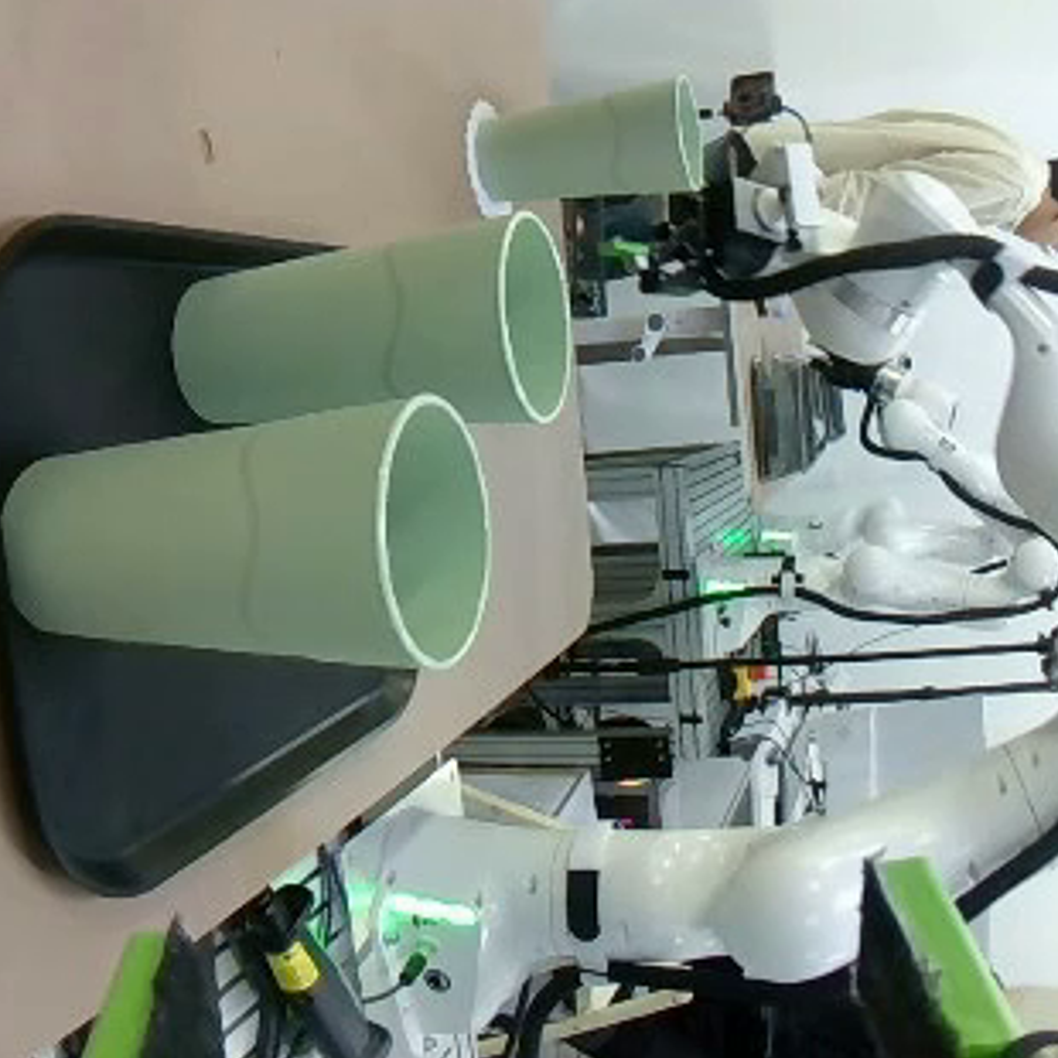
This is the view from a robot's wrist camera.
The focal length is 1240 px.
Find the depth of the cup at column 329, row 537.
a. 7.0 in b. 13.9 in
b. 13.9 in
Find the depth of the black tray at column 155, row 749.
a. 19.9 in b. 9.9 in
a. 19.9 in
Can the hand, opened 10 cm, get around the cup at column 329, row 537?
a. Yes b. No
a. Yes
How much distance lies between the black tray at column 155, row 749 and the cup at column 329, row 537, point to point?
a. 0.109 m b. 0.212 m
b. 0.212 m
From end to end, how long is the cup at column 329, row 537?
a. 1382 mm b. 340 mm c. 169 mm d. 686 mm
c. 169 mm
